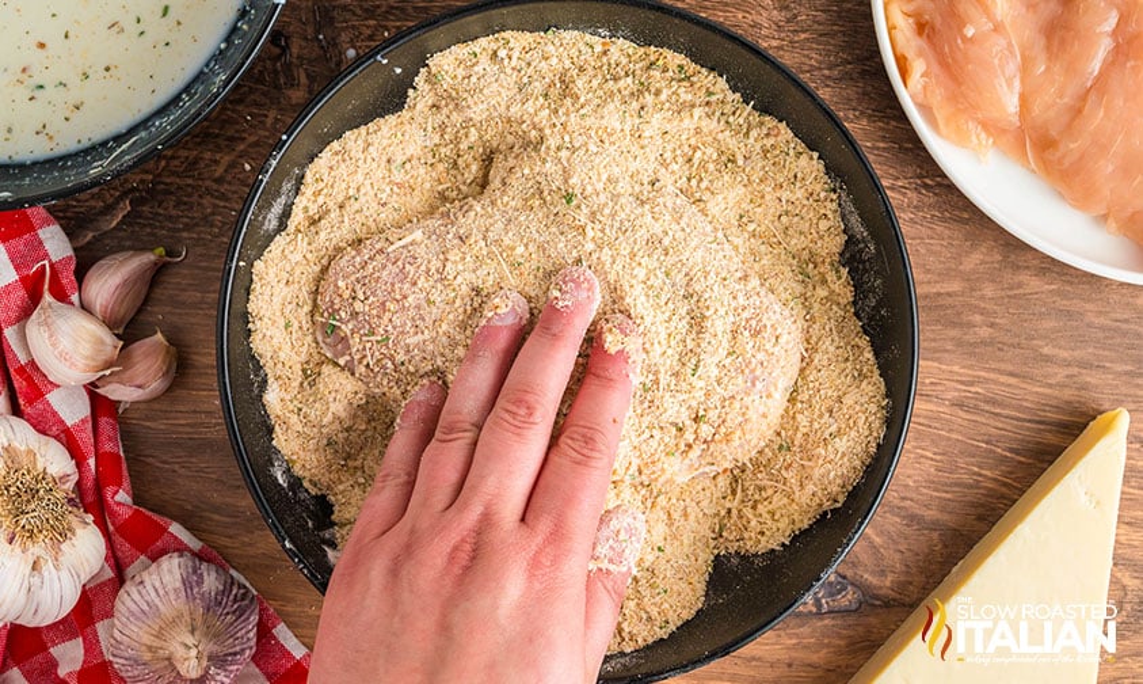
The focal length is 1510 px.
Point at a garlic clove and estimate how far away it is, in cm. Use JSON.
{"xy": [69, 342], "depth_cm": 46.2}
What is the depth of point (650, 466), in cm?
42.9
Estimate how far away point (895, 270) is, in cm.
44.0
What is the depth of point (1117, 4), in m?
0.453
